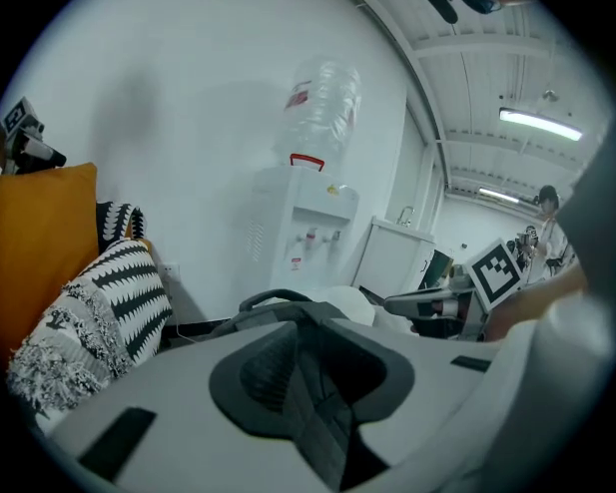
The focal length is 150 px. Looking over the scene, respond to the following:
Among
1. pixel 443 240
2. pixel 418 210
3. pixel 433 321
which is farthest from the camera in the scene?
pixel 443 240

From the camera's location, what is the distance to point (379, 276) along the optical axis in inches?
45.79

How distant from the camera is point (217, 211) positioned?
513 mm

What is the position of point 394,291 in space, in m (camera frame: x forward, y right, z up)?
(1.068, 0.683, -0.360)

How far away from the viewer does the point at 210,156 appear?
1.402 ft

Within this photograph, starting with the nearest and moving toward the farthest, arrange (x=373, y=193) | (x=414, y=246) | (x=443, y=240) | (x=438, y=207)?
1. (x=414, y=246)
2. (x=373, y=193)
3. (x=438, y=207)
4. (x=443, y=240)

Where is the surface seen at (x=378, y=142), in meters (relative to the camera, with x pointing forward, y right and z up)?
(0.949, 0.546, 0.797)

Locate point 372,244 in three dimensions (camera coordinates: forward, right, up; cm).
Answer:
(120.7, 54.5, 2.0)

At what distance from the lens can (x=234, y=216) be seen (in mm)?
559

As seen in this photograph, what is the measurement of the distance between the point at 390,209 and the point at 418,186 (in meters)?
1.317

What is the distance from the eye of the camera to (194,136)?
1.205ft

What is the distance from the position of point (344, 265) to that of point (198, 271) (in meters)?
0.977

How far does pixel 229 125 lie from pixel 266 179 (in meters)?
0.291

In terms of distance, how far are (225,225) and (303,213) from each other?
0.358m

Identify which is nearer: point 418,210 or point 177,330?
point 177,330

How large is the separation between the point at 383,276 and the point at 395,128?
1.341 meters

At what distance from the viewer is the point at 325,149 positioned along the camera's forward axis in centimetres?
41.0

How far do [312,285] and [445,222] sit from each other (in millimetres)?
5514

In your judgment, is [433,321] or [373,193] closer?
[433,321]

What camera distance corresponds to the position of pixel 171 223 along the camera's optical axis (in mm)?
422

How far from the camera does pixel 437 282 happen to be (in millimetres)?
1711

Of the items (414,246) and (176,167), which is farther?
(414,246)

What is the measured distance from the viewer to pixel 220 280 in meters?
0.607
